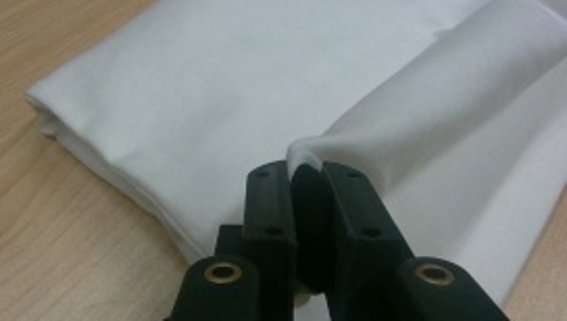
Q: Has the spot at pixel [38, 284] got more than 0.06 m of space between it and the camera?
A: Yes
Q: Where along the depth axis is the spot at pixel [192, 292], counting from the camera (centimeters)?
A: 6.5 cm or so.
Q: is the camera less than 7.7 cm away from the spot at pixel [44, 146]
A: No
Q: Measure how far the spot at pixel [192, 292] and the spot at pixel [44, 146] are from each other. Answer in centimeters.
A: I'd say 14.2 cm.
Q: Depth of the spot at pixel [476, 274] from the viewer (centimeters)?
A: 14.9 cm, roughly.
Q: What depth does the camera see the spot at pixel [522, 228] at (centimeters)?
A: Around 16.6 cm.
